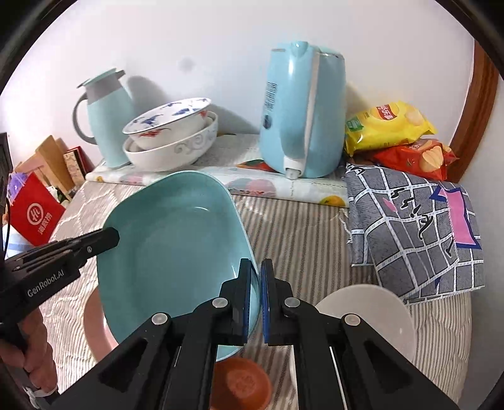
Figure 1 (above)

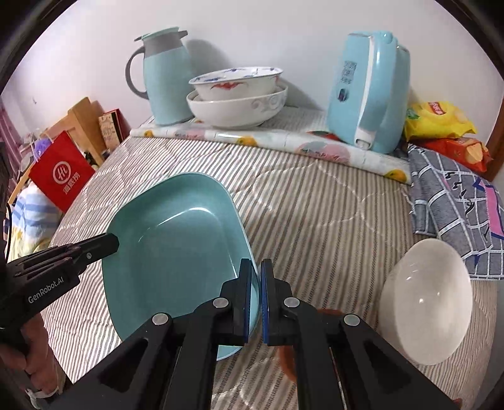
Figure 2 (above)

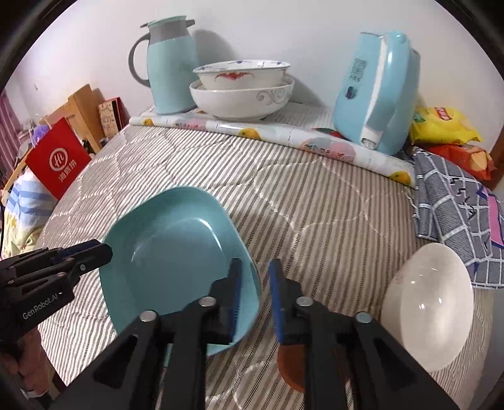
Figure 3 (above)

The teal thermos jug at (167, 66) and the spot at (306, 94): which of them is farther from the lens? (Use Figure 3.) spot at (306, 94)
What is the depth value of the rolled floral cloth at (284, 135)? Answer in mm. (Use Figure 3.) 272
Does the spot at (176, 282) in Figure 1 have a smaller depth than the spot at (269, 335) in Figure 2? nope
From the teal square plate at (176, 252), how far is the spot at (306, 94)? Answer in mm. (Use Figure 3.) 421
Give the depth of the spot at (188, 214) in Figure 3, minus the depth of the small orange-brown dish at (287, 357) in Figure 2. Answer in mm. 71
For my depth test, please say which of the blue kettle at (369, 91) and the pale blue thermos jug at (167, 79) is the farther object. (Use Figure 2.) pale blue thermos jug
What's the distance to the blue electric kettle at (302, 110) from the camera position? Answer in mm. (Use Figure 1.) 173
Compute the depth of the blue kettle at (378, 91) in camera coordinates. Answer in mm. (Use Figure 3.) 161
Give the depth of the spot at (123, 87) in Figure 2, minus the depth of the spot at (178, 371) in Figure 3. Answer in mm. 428
